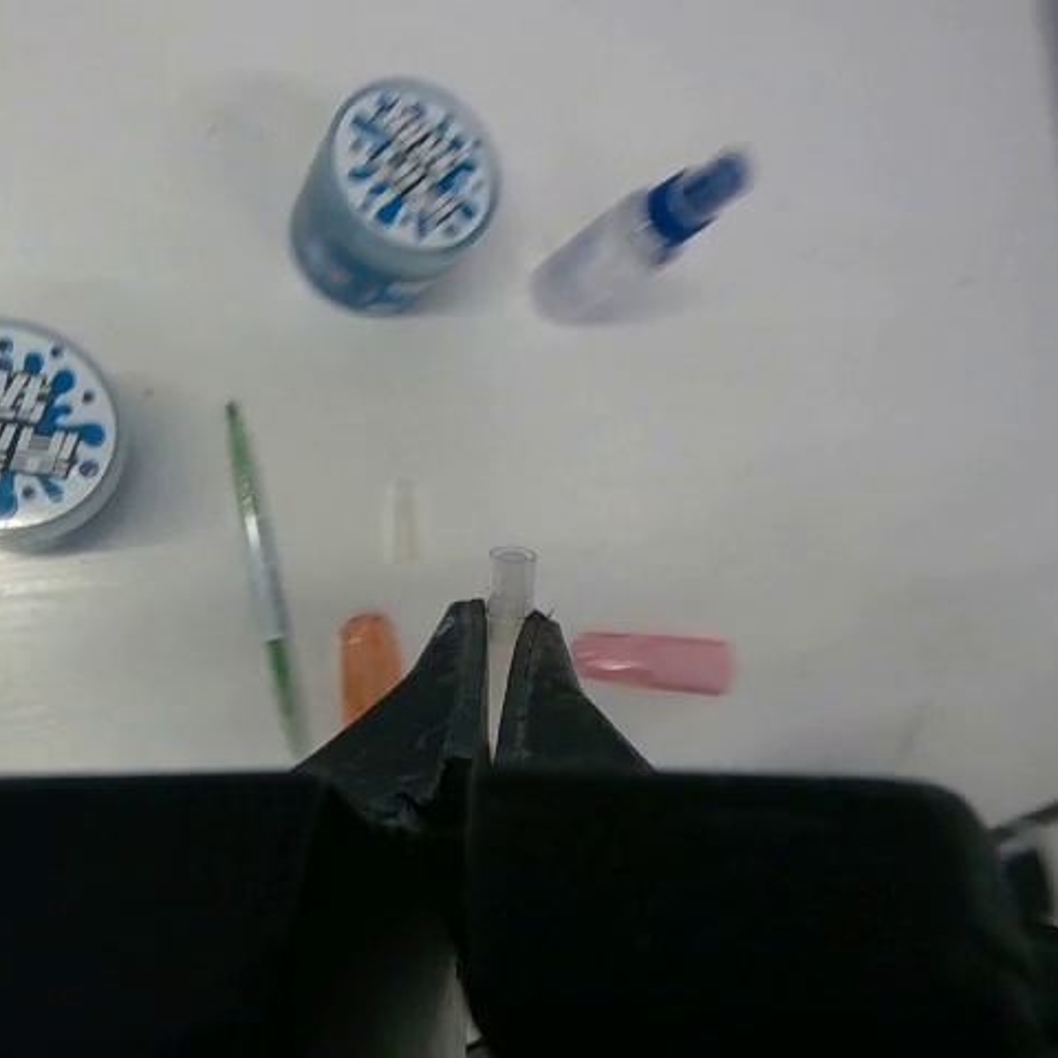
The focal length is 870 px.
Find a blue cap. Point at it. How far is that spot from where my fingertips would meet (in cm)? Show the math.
Where the fingertips would meet: pixel (507, 633), depth ≈ 14.9 cm
Blue cap: pixel (682, 206), depth ≈ 30.8 cm
Forward = object depth - fingertip depth = 30.8 - 14.9 = 15.9 cm
Right of the fingertips ≈ 5.6 cm
Down from the fingertips ≈ -13.5 cm
Total distance = √(forward² + right² + down²) = √(15.9² + 5.6² + (-13.5)²) = 21.6 cm
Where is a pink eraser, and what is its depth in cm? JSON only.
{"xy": [653, 660], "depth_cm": 40.1}
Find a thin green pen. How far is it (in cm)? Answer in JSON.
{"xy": [261, 563], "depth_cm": 33.5}
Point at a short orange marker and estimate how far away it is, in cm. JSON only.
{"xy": [369, 662], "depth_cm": 34.2}
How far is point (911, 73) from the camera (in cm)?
53.0
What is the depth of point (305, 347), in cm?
34.9
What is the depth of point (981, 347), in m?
0.54
